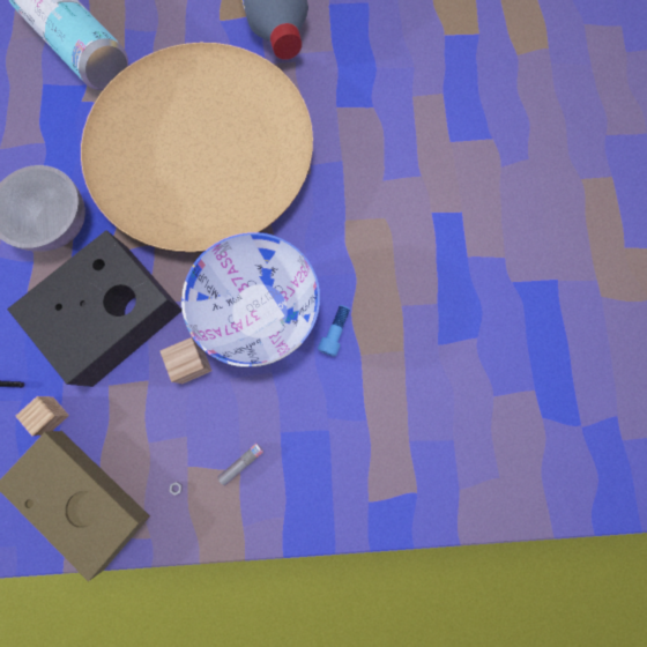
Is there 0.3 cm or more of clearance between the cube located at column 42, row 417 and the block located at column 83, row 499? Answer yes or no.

Yes.

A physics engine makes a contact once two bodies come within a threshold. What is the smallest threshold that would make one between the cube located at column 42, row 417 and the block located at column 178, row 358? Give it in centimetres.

Approximately 10.4 cm.

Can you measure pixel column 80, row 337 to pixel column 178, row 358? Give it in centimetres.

Approximately 8.3 cm.

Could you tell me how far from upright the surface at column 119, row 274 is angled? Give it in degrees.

Approximately 90 degrees.

